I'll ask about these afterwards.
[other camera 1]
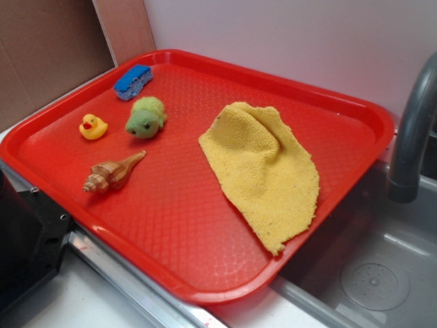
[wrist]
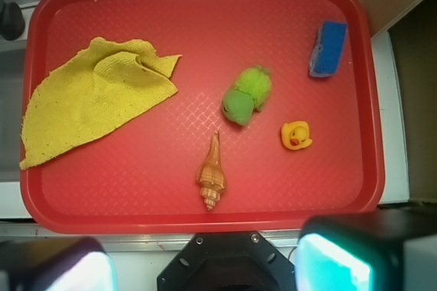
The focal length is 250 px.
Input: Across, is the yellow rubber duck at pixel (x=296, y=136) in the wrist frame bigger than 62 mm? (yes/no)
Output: No.
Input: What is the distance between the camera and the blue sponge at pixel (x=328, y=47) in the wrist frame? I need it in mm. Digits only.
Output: 275
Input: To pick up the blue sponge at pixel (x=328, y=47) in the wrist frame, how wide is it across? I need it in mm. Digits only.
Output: 31
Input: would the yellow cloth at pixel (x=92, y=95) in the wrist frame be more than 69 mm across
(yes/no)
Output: Yes.
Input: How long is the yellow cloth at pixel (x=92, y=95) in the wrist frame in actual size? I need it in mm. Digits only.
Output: 178
